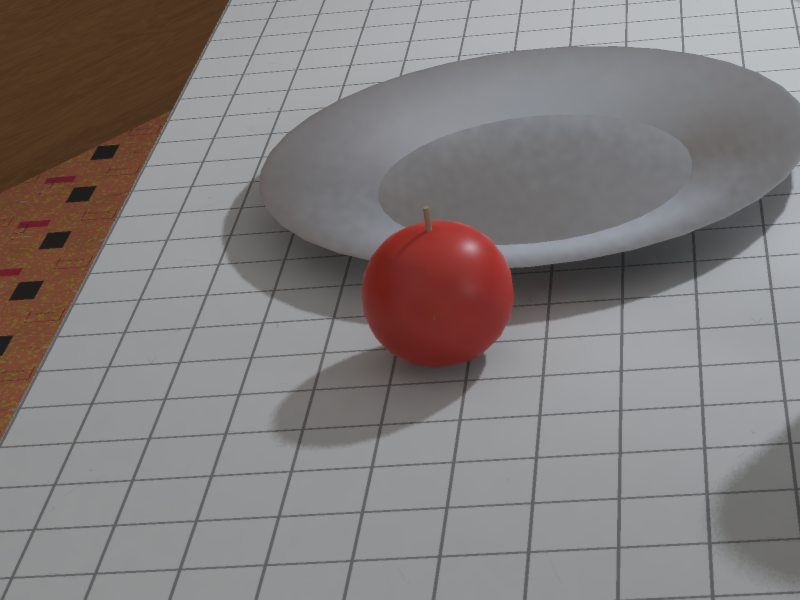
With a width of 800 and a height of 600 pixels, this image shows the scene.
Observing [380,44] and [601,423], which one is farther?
[380,44]

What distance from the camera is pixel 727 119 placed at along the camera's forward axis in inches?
39.86

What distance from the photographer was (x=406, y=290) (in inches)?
32.24

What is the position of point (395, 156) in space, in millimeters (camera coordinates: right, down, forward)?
(-2, -72, 1041)

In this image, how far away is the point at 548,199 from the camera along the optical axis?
3.194ft

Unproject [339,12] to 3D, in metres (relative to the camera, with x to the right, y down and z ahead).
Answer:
(-0.037, -0.174, 1.266)

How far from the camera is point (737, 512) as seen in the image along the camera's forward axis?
2.391ft

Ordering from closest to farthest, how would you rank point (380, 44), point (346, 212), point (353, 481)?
1. point (353, 481)
2. point (346, 212)
3. point (380, 44)

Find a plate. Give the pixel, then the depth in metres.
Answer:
[538, 152], 1.025 metres

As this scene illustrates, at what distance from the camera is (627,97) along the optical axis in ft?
3.482

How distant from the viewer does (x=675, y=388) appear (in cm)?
81.1

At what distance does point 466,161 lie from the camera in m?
1.026

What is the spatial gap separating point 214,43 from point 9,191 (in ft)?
6.585

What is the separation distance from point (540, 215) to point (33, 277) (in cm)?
202.3

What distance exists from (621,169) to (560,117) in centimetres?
7.8

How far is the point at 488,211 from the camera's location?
3.183 feet

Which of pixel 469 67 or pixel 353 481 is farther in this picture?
pixel 469 67

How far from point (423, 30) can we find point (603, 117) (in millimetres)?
197
